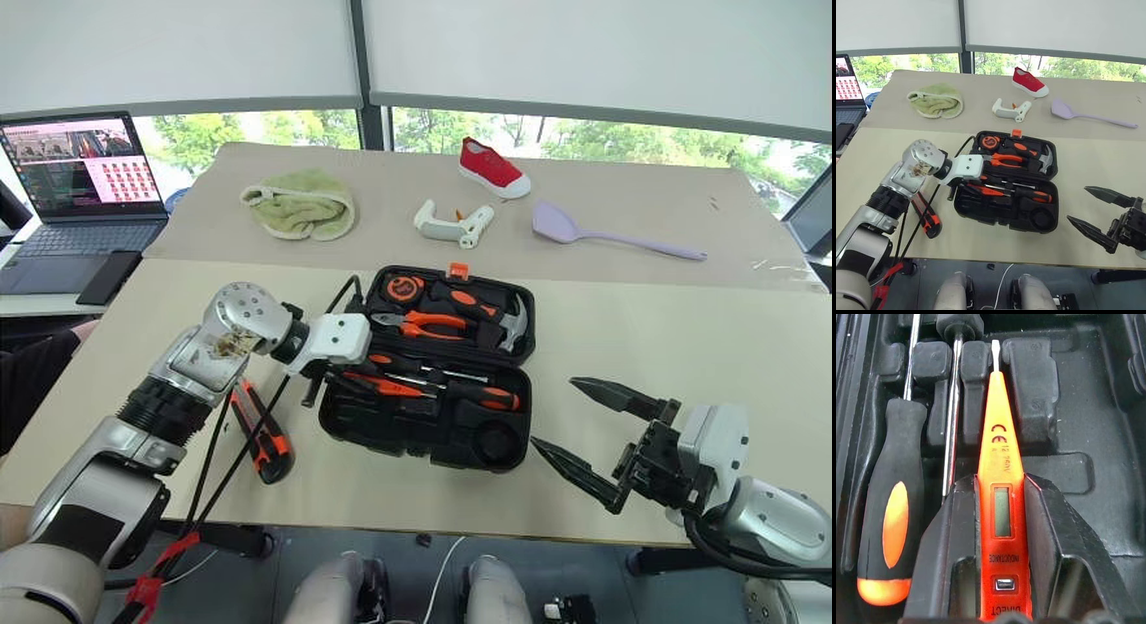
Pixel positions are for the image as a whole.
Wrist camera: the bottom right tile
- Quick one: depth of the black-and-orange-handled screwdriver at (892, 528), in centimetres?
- Approximately 9.5 cm
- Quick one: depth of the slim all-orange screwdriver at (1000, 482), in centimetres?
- Approximately 9.3 cm
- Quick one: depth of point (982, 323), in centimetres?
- Approximately 13.2 cm
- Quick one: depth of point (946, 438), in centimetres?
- Approximately 11.1 cm
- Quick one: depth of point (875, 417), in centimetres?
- Approximately 11.3 cm
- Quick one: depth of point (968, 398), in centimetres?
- Approximately 11.5 cm
